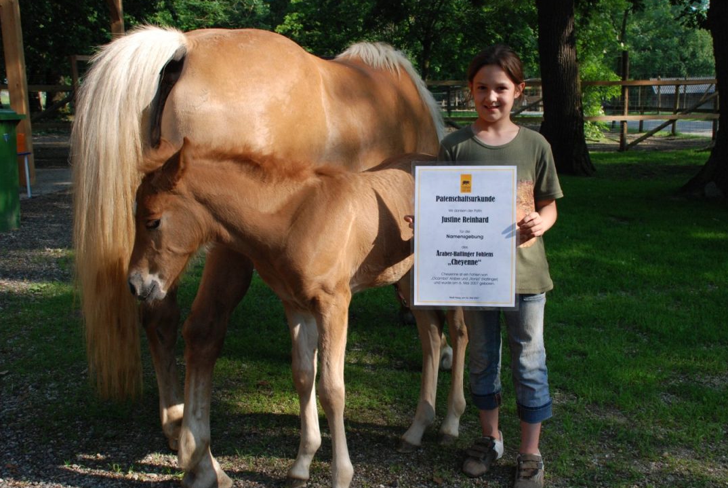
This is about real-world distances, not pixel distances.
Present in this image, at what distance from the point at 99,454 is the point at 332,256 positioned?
5.80ft

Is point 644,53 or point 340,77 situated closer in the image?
point 340,77

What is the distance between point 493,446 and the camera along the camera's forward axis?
130 inches

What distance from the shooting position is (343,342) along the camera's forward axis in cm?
284

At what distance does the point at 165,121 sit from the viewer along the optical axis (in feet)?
10.4

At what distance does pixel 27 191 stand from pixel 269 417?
9.14 m

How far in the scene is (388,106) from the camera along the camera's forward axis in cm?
422

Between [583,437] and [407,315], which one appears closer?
[583,437]

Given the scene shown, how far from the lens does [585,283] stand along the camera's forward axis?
6.29 meters

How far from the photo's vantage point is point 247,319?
5717mm

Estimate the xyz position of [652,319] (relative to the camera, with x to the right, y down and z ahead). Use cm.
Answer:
(230, 60, 524)

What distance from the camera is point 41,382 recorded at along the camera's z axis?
437 cm

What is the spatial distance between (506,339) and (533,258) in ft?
7.03

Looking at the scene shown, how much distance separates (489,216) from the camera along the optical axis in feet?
9.20

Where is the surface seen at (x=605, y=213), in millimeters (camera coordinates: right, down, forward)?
(3430, -433, 9381)

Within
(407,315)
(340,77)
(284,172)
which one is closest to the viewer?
(284,172)

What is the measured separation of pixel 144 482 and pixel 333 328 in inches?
51.2

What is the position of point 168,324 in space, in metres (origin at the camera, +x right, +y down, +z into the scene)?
(-1.02, 0.42, 3.48)

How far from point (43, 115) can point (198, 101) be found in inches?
641

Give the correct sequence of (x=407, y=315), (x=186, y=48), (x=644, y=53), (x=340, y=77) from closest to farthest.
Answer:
(x=186, y=48), (x=340, y=77), (x=407, y=315), (x=644, y=53)

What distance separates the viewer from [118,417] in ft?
12.8

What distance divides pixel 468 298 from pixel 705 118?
16.0 meters

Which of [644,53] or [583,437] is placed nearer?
[583,437]
